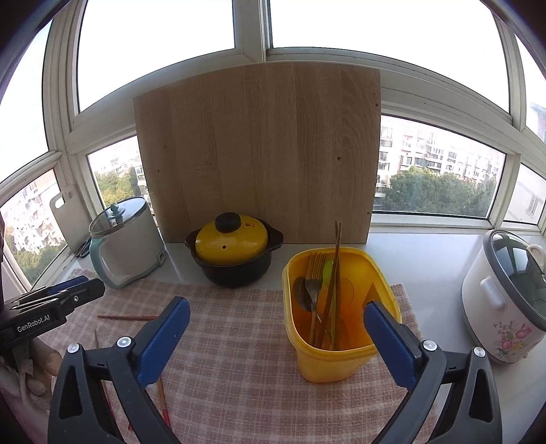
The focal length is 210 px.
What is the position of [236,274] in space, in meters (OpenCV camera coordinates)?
(-0.066, 0.064, 0.362)

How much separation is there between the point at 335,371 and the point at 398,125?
0.545 m

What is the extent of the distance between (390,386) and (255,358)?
212 mm

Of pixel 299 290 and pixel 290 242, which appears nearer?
pixel 299 290

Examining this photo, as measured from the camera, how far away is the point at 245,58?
0.312m

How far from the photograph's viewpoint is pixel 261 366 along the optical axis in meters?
0.269

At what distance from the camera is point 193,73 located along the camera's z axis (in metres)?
0.321

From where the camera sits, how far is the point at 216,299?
379 mm

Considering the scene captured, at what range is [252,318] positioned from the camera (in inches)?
13.45

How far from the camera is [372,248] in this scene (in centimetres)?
47.6

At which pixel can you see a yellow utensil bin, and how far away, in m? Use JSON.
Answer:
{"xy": [341, 355], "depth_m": 0.151}

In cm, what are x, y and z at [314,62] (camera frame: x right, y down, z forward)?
(7.5, -33.1, 29.0)

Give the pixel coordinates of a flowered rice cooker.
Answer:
(505,301)

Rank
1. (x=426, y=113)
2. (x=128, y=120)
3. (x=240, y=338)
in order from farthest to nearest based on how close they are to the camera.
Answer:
(x=128, y=120) > (x=426, y=113) > (x=240, y=338)

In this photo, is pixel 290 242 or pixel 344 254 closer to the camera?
pixel 344 254

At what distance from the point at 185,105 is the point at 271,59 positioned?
21.2 cm

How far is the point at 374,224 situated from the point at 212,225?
42.9 cm

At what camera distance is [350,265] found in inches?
10.59

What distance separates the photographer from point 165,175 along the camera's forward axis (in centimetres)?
43.8
